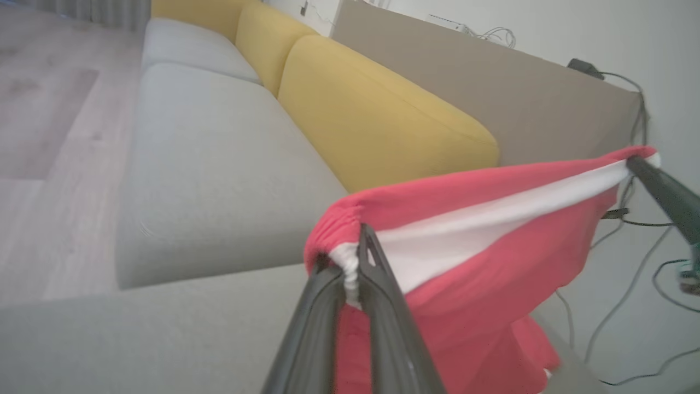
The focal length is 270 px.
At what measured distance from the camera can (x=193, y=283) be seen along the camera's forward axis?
1.319ft

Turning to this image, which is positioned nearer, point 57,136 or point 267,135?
point 267,135

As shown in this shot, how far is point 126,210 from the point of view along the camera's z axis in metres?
0.53

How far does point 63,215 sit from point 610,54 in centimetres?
173.0

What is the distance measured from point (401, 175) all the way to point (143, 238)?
23.32 inches

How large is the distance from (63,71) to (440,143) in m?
2.16

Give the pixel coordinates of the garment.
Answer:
[492, 263]

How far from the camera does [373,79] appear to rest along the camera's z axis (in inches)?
34.94

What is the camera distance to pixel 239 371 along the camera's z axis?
0.32 m

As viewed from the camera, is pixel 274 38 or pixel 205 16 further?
pixel 205 16

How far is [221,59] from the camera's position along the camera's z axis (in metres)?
1.48

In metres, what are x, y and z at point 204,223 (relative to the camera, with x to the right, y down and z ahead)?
(-0.290, 0.029, 0.527)

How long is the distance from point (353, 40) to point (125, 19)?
8.759 feet

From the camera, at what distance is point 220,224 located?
21.33 inches

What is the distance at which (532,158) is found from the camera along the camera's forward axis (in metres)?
0.73

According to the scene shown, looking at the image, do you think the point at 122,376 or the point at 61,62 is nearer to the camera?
the point at 122,376

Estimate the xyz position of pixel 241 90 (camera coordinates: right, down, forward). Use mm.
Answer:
(-480, -524, 1170)

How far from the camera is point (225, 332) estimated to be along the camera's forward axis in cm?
34.9
